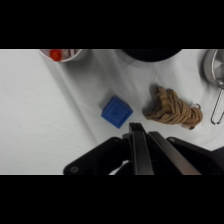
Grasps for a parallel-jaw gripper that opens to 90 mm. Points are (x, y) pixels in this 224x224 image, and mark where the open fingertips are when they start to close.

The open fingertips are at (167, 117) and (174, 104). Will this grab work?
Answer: No

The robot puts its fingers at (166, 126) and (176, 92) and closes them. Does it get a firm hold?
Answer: Yes

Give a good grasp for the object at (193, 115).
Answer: [[172, 128], [185, 95]]

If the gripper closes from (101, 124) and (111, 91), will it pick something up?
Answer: No

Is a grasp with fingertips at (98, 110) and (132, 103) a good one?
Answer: Yes

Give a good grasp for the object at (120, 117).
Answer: [[111, 127], [121, 94]]

